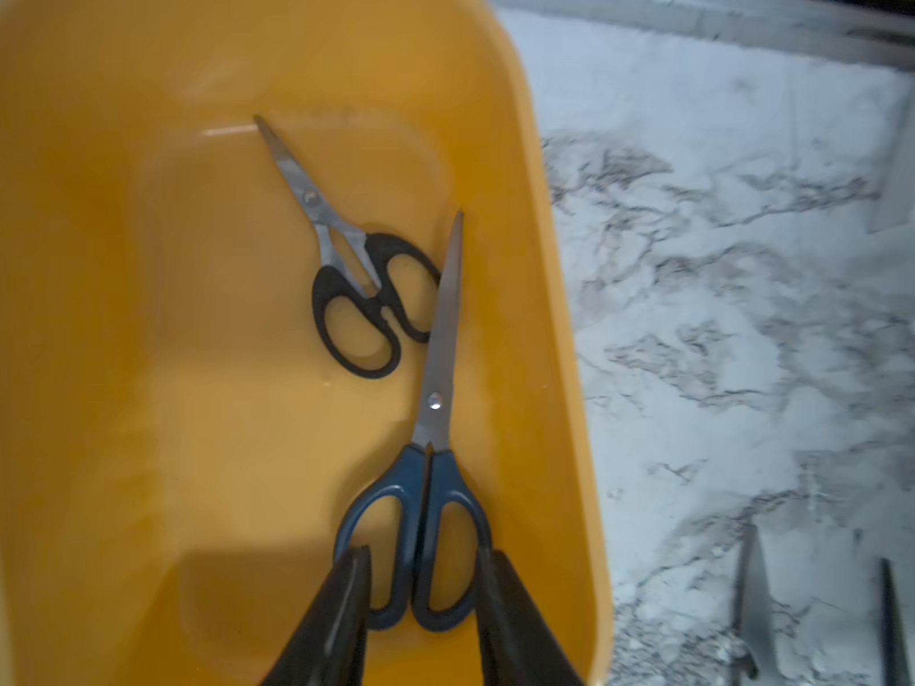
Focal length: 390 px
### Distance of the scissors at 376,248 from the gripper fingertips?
Approx. 12.5 cm.

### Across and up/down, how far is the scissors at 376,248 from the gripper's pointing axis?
Left 2.1 cm, then up 4.7 cm.

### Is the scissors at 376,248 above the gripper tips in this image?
Yes.

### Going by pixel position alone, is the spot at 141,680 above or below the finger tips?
Below.

